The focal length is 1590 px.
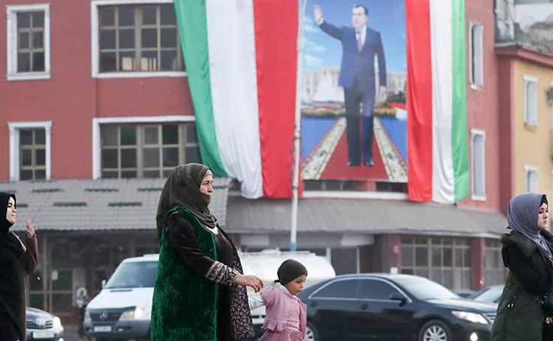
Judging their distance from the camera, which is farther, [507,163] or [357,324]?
[507,163]

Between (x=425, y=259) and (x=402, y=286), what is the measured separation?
840 inches

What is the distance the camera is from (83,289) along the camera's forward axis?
43535mm

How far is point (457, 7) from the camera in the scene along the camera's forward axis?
156 ft

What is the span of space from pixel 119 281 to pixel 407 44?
1720 centimetres

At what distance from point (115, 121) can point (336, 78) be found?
6.33 m

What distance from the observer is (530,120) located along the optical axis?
53.3 metres

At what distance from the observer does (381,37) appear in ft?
148

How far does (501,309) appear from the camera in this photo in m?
10.6

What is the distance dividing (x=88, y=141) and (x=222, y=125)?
393cm

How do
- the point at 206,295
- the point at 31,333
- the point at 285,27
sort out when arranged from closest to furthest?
the point at 206,295, the point at 31,333, the point at 285,27

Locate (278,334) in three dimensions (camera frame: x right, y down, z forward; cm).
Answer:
(2, 121, 1165)

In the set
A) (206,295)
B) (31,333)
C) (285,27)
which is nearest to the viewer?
(206,295)

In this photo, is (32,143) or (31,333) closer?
(31,333)

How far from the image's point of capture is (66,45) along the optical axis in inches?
1761

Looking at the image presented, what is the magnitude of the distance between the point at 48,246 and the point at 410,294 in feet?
65.5

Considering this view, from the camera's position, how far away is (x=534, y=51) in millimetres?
52602

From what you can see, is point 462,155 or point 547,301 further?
point 462,155

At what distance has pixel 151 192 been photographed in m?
43.3

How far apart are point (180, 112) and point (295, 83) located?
3.32m

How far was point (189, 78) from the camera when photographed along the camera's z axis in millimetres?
43738

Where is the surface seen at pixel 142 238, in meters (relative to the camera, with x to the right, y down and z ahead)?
(-3.72, 1.88, 43.96)

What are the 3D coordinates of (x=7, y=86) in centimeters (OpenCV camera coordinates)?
(-763, -237, 4516)
